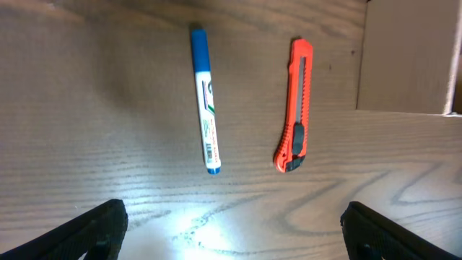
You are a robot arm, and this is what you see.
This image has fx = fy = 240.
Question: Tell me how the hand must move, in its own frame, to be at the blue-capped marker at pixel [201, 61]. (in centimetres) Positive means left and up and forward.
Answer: [2.9, 3.4, 15.4]

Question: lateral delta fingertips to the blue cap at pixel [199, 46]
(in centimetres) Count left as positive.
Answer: 3.0

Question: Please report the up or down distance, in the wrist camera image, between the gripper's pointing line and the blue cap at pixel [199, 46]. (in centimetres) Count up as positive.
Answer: 4.7

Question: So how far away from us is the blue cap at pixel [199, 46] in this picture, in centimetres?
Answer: 21.7

